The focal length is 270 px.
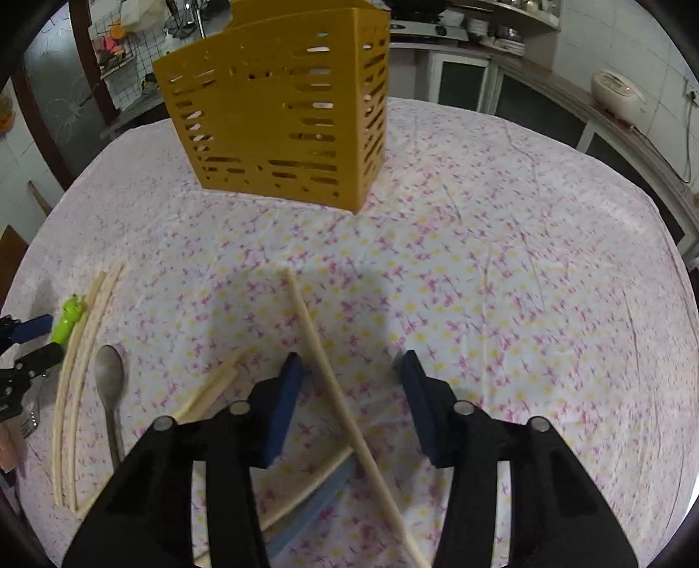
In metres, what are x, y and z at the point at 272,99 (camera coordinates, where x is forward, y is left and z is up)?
(0.132, 0.048, 0.115)

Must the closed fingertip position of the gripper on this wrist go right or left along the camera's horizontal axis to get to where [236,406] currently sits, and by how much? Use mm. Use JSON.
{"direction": "left", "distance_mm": 39}

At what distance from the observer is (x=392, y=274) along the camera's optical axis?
15.3 centimetres

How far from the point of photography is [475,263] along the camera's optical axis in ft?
0.505

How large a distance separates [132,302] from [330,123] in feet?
0.604

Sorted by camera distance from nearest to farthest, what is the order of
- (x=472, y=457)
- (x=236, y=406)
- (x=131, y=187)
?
(x=472, y=457)
(x=236, y=406)
(x=131, y=187)

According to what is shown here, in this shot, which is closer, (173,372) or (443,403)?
(443,403)

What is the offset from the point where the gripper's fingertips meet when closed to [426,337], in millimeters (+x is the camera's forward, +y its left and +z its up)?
(4, -38, 10)

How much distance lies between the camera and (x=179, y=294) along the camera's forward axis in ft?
0.497

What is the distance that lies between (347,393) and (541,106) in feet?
3.908

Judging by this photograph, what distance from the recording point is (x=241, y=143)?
0.542 feet

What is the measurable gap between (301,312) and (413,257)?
73 millimetres

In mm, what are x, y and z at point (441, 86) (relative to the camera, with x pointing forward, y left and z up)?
(836, -380, 824)

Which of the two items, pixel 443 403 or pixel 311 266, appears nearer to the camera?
pixel 443 403

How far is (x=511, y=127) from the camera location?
0.815 ft

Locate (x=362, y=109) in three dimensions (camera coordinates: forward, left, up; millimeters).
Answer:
(132, -7, 102)

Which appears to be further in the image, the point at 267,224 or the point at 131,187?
the point at 131,187

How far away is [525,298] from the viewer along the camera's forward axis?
14.0 centimetres

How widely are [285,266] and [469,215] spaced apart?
0.131 metres

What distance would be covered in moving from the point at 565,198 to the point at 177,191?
1.237ft

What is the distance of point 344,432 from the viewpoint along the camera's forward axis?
4.36 inches

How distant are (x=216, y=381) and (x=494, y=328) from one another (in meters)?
0.153

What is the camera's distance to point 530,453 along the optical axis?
2.11 inches

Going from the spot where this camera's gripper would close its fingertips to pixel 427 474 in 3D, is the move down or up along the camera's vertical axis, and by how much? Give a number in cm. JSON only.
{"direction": "down", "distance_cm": 5.0}

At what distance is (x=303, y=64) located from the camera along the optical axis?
10.8cm

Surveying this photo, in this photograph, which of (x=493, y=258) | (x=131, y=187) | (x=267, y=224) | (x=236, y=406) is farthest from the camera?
(x=131, y=187)

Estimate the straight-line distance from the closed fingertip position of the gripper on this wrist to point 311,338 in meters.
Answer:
0.023
